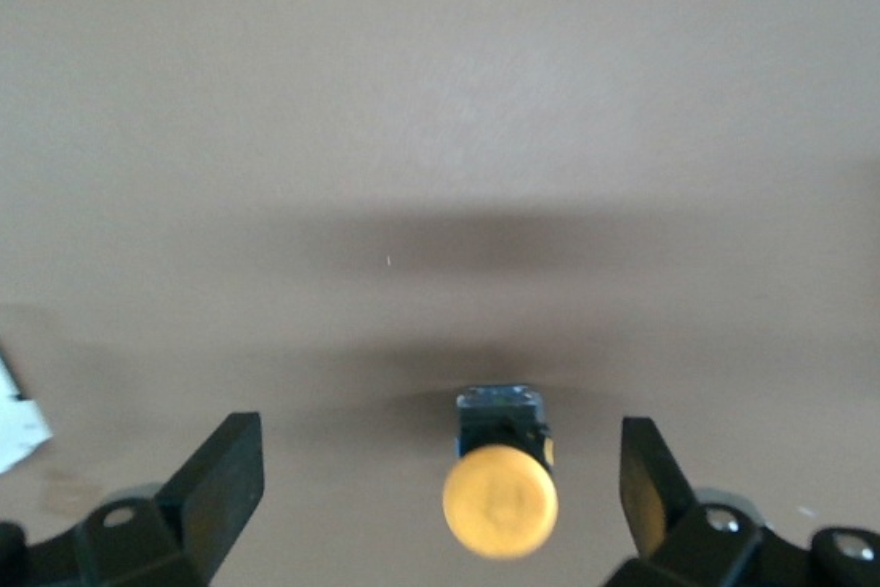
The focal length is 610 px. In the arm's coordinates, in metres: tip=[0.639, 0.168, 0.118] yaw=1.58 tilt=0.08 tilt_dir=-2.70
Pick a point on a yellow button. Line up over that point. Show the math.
Yellow button: pixel (500, 499)
Going straight down, the gripper lands at: (472, 329)
Offset right in the image ≈ 0.013 m
Offset up in the image ≈ -0.041 m
Image right, in the arm's axes = (cos(yaw), sin(yaw)) = (cos(1.58), sin(1.58)) = (-0.009, 1.000)
Image up, in the arm's axes = (-sin(yaw), cos(yaw)) = (-1.000, -0.009)
Move = offset right * image right + offset up * image up = 0.013 * (-0.009, 1.000) + (-0.041) * (-1.000, -0.009) = (0.041, 0.013) m
Target = tip + move = (0.639, 0.168) + (0.041, 0.013) = (0.680, 0.181) m
Length of the move = sqrt(0.041^2 + 0.013^2) = 0.043 m
Lined up already (within 0.02 m)? 0.043 >= 0.02, so no
